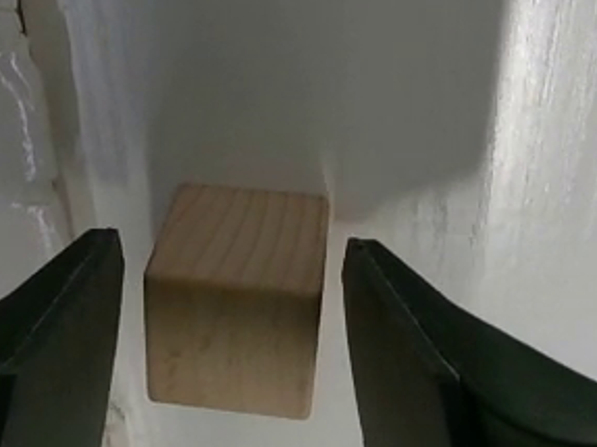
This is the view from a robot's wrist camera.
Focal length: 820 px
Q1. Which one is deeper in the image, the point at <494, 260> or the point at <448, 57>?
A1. point at <494, 260>

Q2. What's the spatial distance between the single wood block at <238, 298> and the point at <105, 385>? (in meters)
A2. 0.025

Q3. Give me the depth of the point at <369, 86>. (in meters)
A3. 0.143

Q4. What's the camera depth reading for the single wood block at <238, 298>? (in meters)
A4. 0.134

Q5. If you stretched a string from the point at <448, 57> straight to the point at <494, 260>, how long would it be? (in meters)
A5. 0.044

